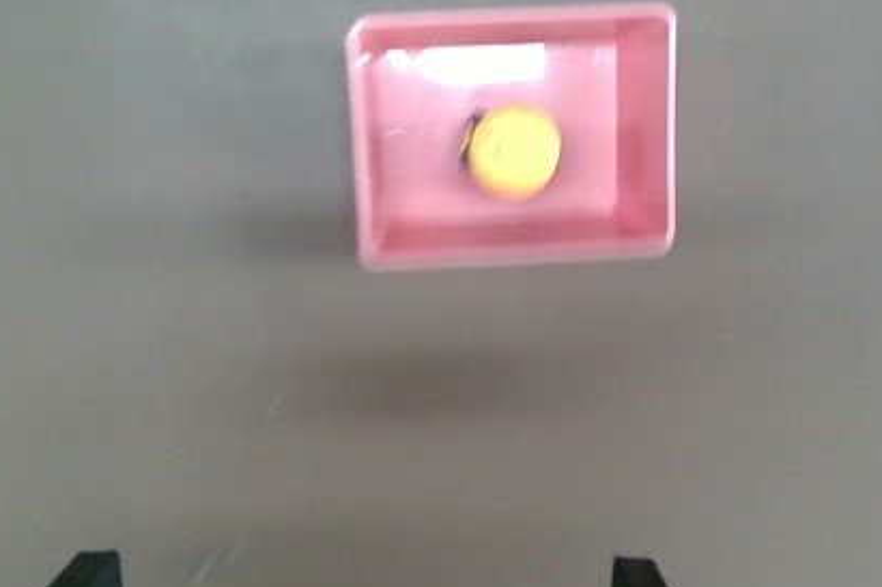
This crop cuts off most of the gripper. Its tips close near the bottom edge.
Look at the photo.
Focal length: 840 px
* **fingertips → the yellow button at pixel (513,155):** 22.9 cm.
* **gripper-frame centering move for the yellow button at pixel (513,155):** Right by 4.9 cm, up by 8.8 cm.
